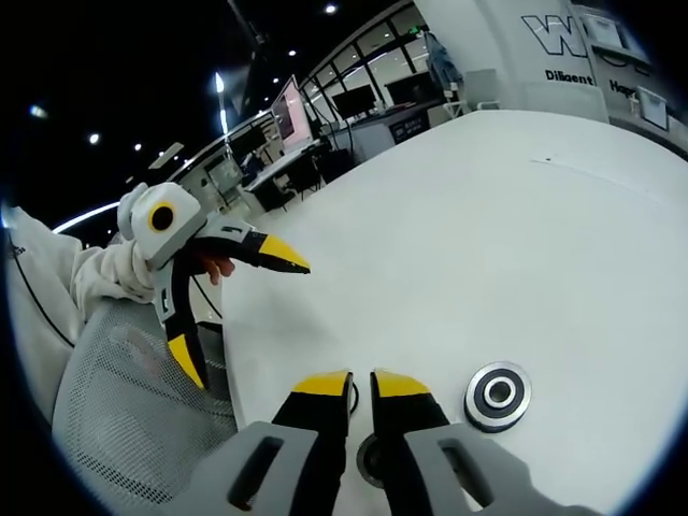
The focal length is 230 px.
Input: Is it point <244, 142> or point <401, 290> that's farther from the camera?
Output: point <244, 142>
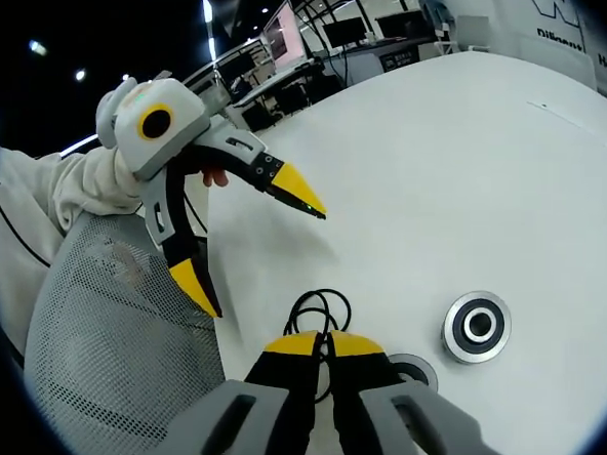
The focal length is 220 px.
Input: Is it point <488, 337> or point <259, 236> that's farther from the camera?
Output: point <259, 236>
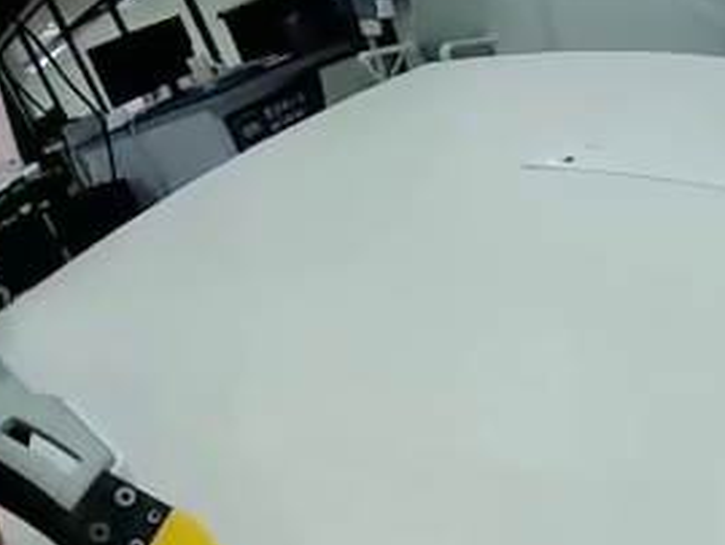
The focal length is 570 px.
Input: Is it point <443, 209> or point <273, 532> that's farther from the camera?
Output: point <443, 209>
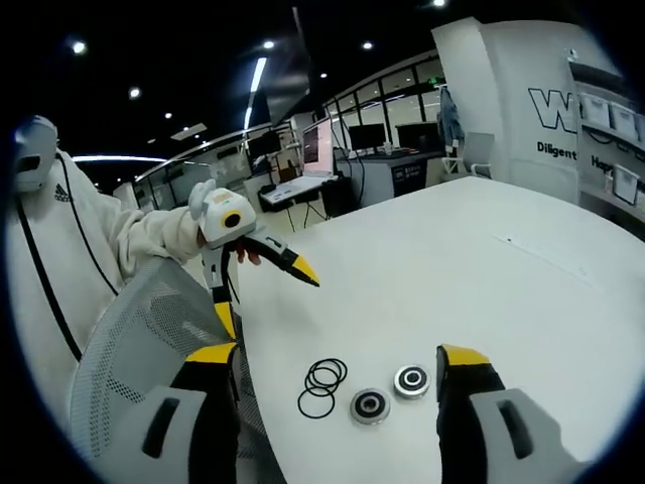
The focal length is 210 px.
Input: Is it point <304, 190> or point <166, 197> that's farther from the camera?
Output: point <166, 197>
